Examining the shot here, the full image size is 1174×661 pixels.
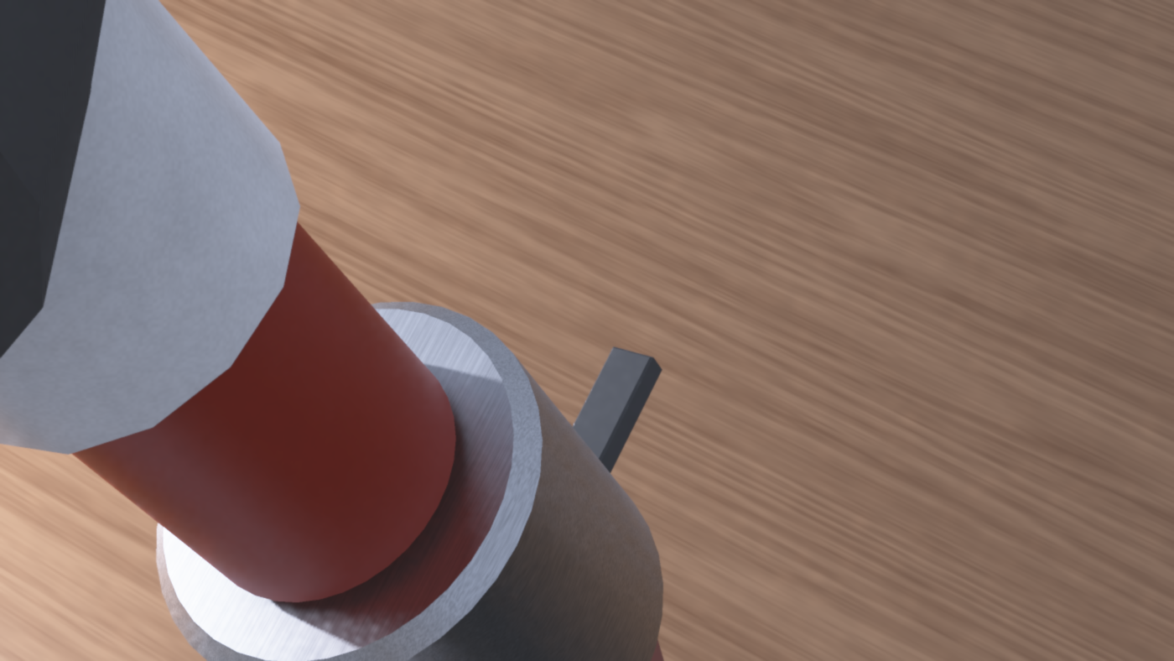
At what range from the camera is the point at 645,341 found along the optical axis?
72.7 cm

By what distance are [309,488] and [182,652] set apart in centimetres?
37.9

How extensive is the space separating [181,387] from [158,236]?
0.078ft

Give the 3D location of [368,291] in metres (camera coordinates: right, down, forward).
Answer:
(-0.079, -0.014, 0.746)

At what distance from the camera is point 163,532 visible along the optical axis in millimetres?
342

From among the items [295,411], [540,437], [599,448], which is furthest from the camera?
[599,448]

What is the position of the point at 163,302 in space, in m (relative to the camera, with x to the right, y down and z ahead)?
(-0.052, -0.003, 0.254)

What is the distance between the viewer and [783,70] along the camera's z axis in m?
0.81

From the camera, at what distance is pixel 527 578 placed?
323 millimetres

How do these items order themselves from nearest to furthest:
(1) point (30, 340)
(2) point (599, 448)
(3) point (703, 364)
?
(1) point (30, 340) < (2) point (599, 448) < (3) point (703, 364)

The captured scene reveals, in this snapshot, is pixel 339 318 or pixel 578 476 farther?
pixel 578 476

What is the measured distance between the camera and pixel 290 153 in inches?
31.07

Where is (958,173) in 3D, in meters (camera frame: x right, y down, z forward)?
(0.140, -0.059, 0.772)

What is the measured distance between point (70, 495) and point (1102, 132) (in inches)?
15.89

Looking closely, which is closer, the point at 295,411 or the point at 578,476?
the point at 295,411

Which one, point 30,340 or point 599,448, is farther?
point 599,448

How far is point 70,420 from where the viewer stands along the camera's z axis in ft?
0.86

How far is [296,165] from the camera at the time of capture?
78.5cm

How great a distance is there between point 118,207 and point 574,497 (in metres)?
0.12

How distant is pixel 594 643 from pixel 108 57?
0.486 feet

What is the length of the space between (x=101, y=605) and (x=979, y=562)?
28.6cm

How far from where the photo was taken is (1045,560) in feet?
2.19

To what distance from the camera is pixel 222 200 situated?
25.8 centimetres
